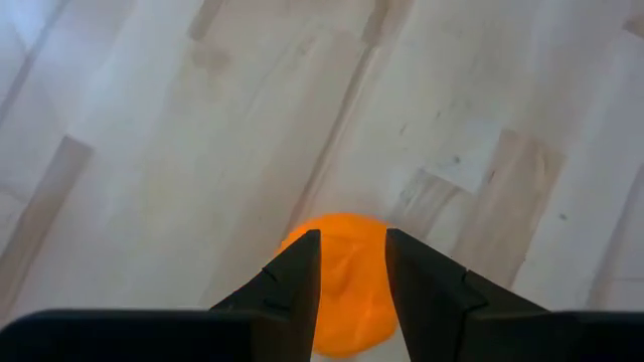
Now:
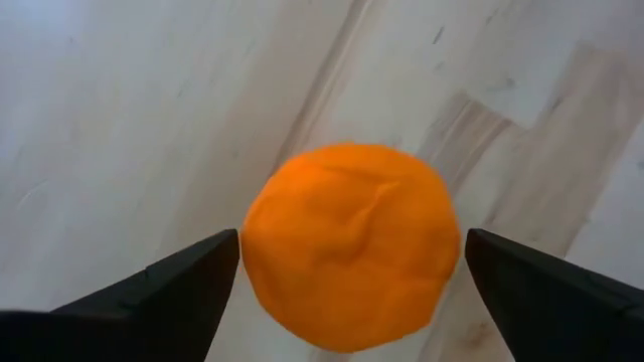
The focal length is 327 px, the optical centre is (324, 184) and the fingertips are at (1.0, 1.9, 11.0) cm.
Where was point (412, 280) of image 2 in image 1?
[378, 306]
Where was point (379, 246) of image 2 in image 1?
[356, 285]
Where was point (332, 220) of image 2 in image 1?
[325, 267]
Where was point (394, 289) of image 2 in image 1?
[368, 312]
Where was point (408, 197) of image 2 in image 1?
[371, 253]
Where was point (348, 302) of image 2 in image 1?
[338, 322]
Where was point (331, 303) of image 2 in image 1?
[326, 322]
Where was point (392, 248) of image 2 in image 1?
[364, 286]
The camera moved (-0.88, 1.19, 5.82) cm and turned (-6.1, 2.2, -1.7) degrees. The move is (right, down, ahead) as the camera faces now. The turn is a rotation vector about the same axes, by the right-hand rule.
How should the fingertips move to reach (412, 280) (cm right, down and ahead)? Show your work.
In image 1: (378, 306)
Lens distortion: small
Without the rotation = (378, 306) rotated by (6.1, -2.2, 1.7) degrees = (361, 268)
Shift in x = 361 - 412 = -51 px
Pixels from centre = 361 - 324 = 37 px
Depth = (focal length * move right - pixels from centre * move ahead) / shift = (327 * (-0.88) - 37 * 5.82) / (-51) = (-287.76 - 215.34) / (-51) = -503.1 / (-51) = 9.9 cm
Right of the camera = (x - centre x) * depth / focal length = (412 - 324) * 9.9 / 327 = 2.7 cm
Down from the camera = (y - centre y) * depth / focal length = (280 - 184) * 9.9 / 327 = 2.9 cm
Offset = (right, down, depth) - fingertips = (2.7, 2.9, 9.9) - (1.0, 1.9, 11.0) = (1.7, 1.0, -1.1) cm
Between the fingers? yes
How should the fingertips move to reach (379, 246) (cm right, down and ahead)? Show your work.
In image 1: (356, 285)
Lens distortion: small
Without the rotation = (356, 285) rotated by (6.1, -2.2, 1.7) degrees = (340, 248)
Shift in x = 340 - 379 = -39 px
Pixels from centre = 340 - 324 = 16 px
Depth = (focal length * move right - pixels from centre * move ahead) / shift = (327 * (-0.88) - 16 * 5.82) / (-39) = (-287.76 - 93.12) / (-39) = -380.88 / (-39) = 9.8 cm
Right of the camera = (x - centre x) * depth / focal length = (379 - 324) * 9.8 / 327 = 1.6 cm
Down from the camera = (y - centre y) * depth / focal length = (246 - 184) * 9.8 / 327 = 1.9 cm
Offset = (right, down, depth) - fingertips = (1.6, 1.9, 9.8) - (1.0, 1.9, 11.0) = (0.6, 0.0, -1.2) cm
Between the fingers? yes
